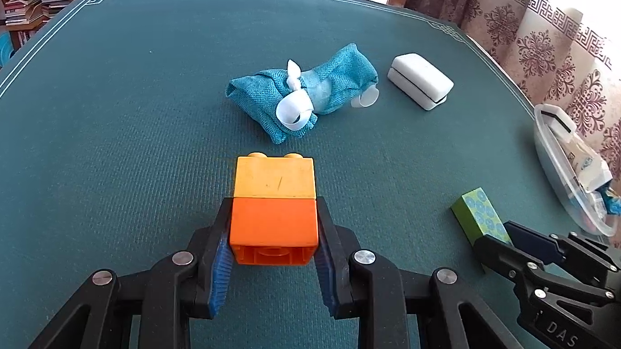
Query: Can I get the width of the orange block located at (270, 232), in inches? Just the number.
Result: 1.2
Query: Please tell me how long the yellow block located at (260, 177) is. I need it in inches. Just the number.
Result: 1.2
